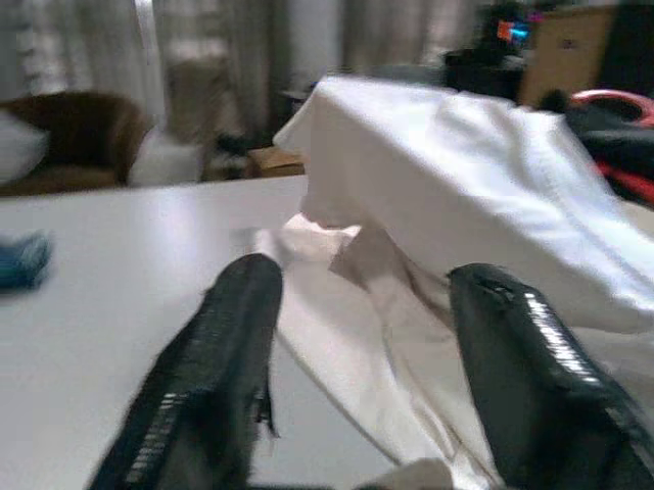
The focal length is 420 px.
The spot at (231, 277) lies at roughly 8.7 cm from the camera.
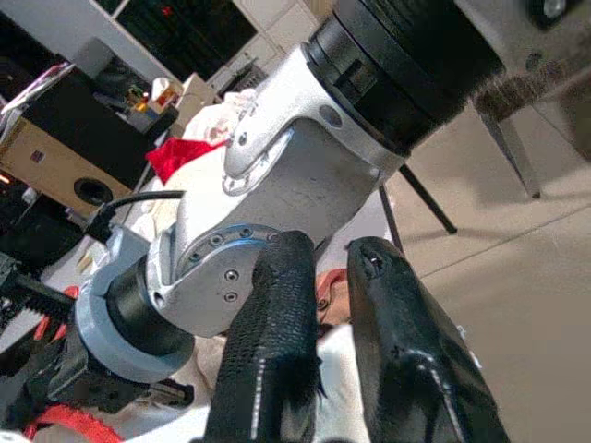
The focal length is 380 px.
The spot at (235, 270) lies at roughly 15.2 cm from the camera.
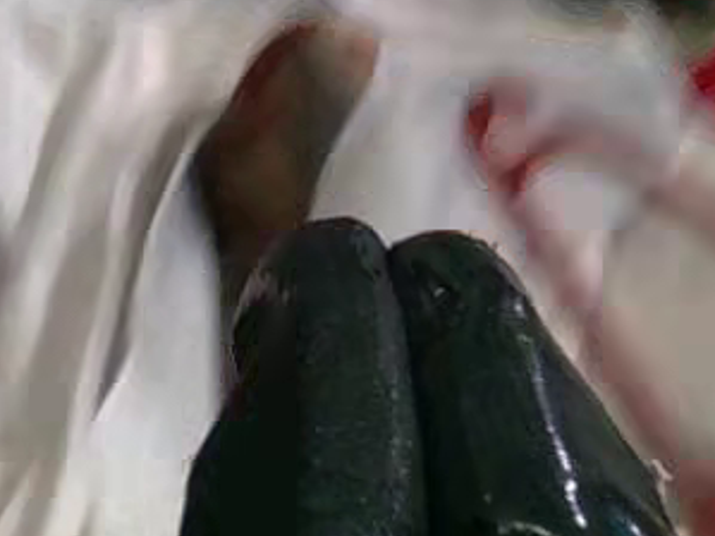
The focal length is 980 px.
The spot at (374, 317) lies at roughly 7.4 cm from the camera.
